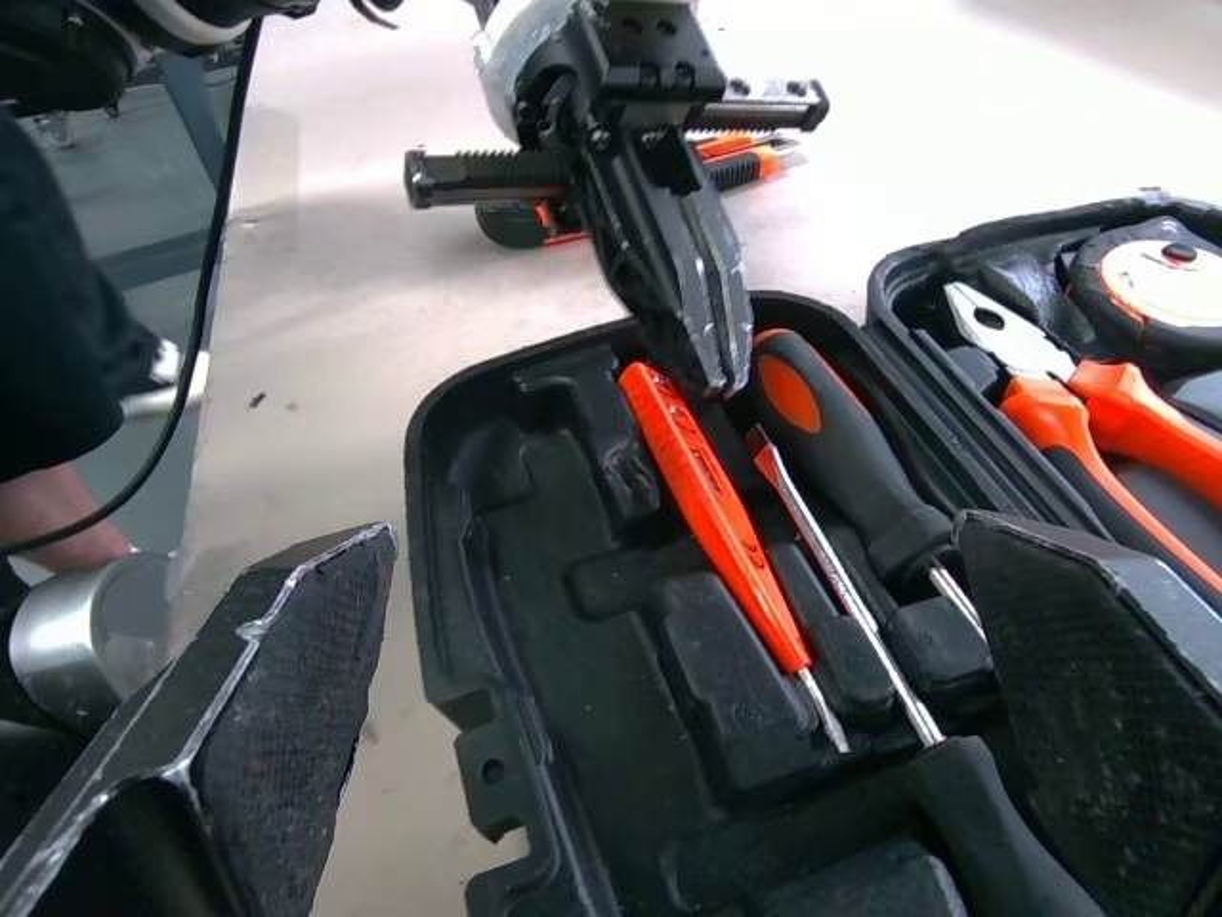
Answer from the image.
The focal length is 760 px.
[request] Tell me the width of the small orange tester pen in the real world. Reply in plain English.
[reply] Roughly 0.013 m.
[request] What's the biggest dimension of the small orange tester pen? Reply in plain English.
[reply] Maybe 0.118 m.
